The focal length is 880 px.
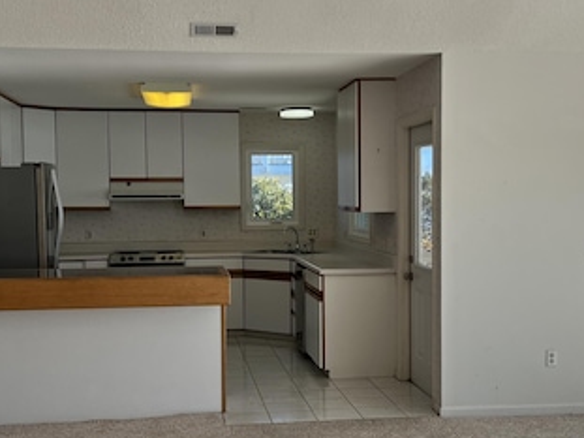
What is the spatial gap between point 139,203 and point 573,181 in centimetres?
476

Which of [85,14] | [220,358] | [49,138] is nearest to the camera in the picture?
[85,14]

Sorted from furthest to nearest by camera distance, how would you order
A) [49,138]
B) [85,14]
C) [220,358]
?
[49,138], [220,358], [85,14]

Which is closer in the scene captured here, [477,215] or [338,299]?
[477,215]

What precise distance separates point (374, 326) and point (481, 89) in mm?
2059

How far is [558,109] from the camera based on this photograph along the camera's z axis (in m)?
5.58

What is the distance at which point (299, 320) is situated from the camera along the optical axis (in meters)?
7.89

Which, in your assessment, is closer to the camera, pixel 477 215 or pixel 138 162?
pixel 477 215

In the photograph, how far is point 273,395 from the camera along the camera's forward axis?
242 inches

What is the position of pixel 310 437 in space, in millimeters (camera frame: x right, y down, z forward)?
(110, 1278, 5112)

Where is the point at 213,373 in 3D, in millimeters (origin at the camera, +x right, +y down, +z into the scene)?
(-513, 1005, 5709)

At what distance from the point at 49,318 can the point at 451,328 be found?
253cm

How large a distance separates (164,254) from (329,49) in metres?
3.59

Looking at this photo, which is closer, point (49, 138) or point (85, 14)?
point (85, 14)

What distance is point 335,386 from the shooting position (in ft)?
21.0

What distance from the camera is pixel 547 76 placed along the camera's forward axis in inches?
219

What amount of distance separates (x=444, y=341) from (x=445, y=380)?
0.25 m

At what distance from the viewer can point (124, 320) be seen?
5616 mm

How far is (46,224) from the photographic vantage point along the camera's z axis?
6428 millimetres

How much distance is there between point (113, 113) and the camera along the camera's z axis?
8.47 metres

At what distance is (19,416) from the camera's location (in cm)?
553

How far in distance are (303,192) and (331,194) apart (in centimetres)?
30

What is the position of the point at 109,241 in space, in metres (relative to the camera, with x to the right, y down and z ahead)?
(-1.84, 0.23, 8.95)
